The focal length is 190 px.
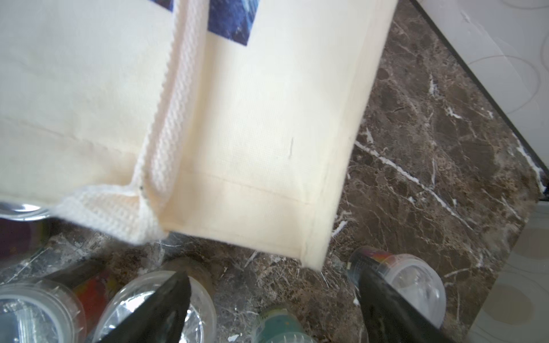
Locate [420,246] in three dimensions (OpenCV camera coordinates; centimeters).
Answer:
(19.4, 9.4, 25.2)

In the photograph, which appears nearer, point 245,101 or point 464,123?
point 245,101

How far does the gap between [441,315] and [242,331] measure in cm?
19.3

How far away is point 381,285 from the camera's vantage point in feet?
0.262

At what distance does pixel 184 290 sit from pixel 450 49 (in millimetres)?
441

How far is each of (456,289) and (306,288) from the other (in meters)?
0.215

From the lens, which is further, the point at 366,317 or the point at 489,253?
the point at 489,253

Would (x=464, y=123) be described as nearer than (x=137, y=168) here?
No

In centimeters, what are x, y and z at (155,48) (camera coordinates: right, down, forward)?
(-5.8, -5.5, 9.4)

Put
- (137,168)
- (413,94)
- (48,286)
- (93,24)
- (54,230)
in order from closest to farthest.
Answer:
(137,168) → (93,24) → (48,286) → (54,230) → (413,94)

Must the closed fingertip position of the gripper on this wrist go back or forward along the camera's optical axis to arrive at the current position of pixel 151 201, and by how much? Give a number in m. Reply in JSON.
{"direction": "back", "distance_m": 0.024}

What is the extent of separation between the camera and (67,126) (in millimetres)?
83

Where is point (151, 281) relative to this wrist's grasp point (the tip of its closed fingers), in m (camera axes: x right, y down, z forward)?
(-0.090, 0.026, 0.046)

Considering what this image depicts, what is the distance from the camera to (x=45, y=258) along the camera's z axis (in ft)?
0.578

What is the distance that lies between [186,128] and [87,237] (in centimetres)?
18.9

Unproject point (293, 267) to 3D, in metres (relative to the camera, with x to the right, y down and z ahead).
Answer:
(0.023, 0.103, 0.219)

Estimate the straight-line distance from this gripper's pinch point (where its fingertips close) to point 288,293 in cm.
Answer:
14.6

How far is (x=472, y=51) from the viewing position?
29.5 centimetres

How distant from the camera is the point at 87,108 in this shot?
8.6 cm

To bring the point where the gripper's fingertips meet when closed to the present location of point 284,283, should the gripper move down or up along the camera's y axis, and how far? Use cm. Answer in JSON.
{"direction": "down", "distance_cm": 6.9}

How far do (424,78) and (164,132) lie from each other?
0.335 m

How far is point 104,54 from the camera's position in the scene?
0.296 ft

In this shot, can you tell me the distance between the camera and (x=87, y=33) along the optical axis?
3.53 inches

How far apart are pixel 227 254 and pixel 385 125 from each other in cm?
24.5

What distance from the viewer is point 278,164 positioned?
104mm

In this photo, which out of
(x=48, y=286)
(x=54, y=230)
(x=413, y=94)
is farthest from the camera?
(x=413, y=94)

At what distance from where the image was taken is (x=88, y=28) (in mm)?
90
